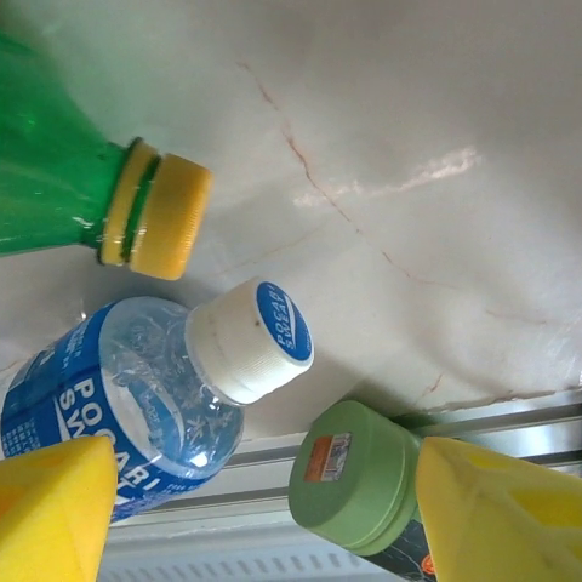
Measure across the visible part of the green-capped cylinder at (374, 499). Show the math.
True span: about 4.6 cm
Edge pixels: (349, 551), (408, 433)
Apparent span = sqrt((408 - 349)^2 + (551 - 433)^2) = 132 px
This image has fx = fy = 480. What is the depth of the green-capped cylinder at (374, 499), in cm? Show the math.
Depth = focal length * true span / apparent span = 480 * 4.6 / 132 = 16.7 cm
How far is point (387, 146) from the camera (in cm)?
13.2
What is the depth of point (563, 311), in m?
0.16
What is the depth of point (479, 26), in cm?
11.4
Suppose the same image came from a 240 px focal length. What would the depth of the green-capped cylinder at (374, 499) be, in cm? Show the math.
Depth = focal length * true span / apparent span = 240 * 4.6 / 132 = 8.4 cm
